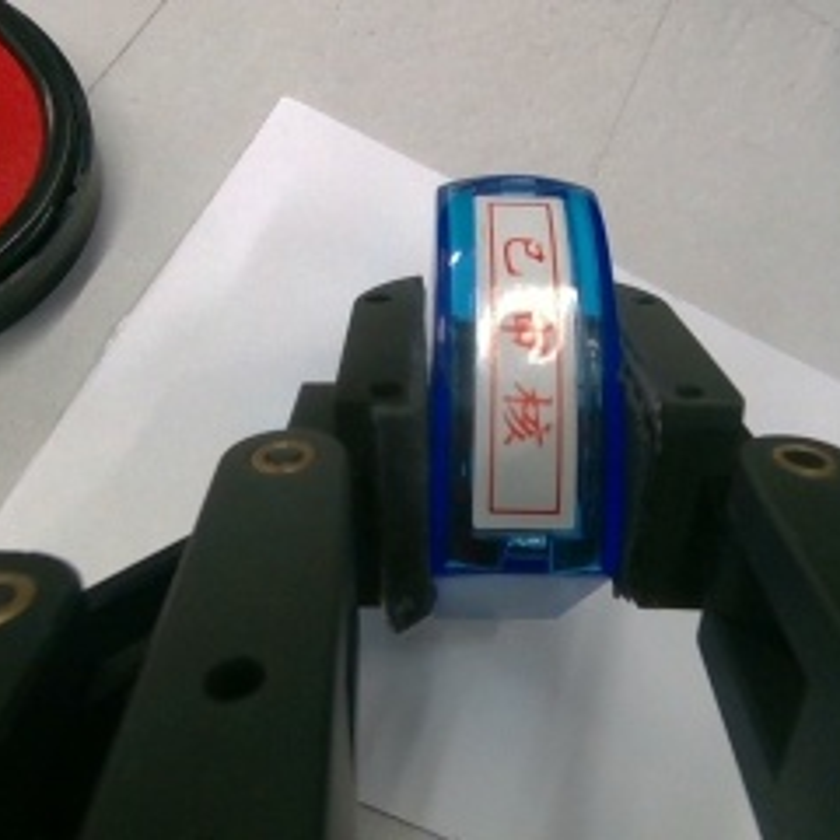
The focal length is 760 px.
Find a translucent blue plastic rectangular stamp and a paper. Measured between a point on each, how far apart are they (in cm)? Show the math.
Translucent blue plastic rectangular stamp: at (526, 365), depth ≈ 9.1 cm
Paper: at (540, 729), depth ≈ 12.0 cm
Difference in the image plane ≈ 5.6 cm
Depth difference = 12.0 − 9.1 = 2.9 cm
Total distance = √(difference in the image plane² + depth difference²) = √(5.6² + 2.9²) = 6.3 cm
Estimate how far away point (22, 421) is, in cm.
11.7
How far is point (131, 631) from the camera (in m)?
0.07
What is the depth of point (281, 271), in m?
0.14
